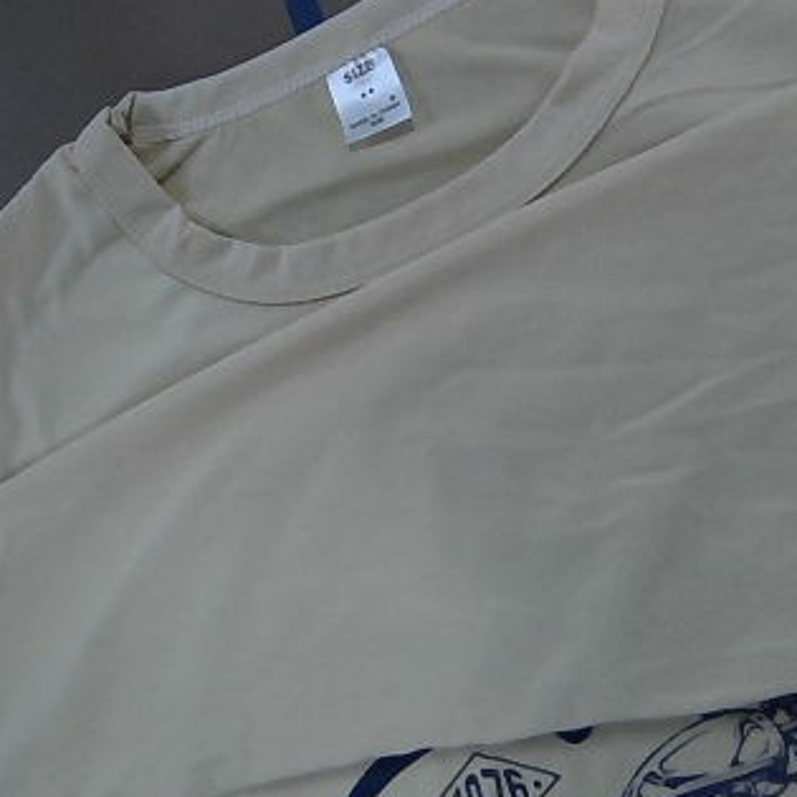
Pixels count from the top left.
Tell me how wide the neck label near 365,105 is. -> About 2.1 centimetres, judging by the image.
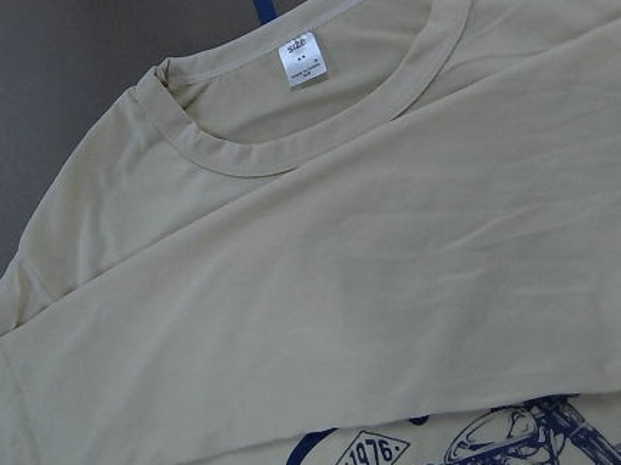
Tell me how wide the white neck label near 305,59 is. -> About 2.0 centimetres, judging by the image.
